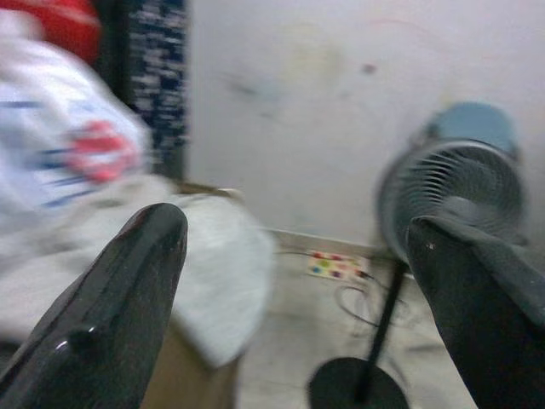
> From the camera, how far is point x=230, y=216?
roughly 41.4 centimeters
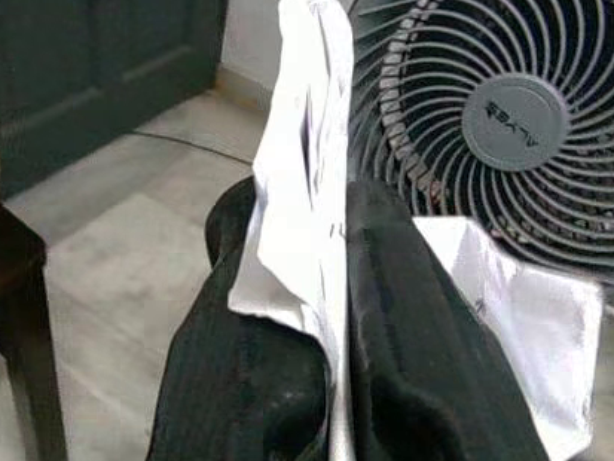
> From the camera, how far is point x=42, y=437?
roughly 75.1 centimeters
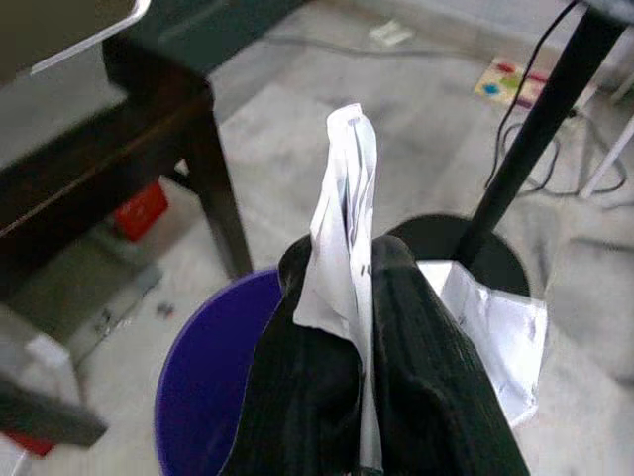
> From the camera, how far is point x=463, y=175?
roughly 92.3 centimeters
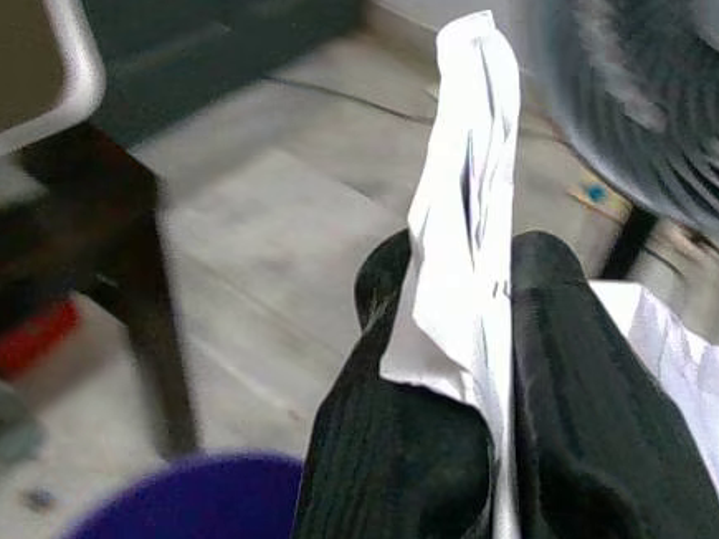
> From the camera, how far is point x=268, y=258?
roughly 104.4 centimeters
